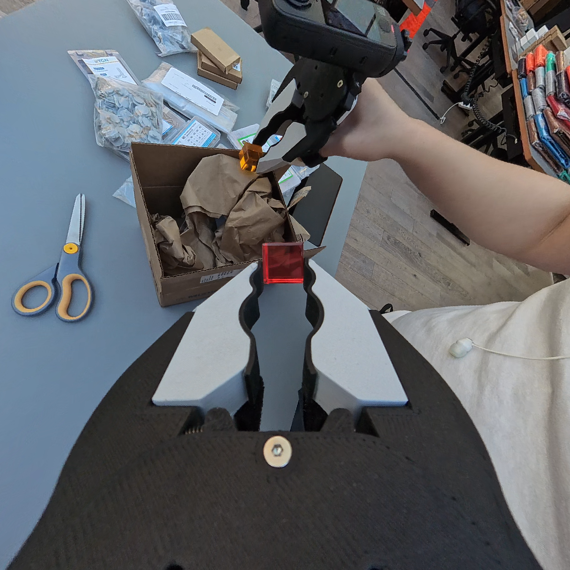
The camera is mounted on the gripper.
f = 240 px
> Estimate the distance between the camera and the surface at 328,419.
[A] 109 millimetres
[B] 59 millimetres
B
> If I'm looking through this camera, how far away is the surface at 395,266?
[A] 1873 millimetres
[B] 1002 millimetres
A
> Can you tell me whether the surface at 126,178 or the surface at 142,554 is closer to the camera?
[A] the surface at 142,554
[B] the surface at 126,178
A
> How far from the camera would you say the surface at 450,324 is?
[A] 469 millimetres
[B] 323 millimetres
B
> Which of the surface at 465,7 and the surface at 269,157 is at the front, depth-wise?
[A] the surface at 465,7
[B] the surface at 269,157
B
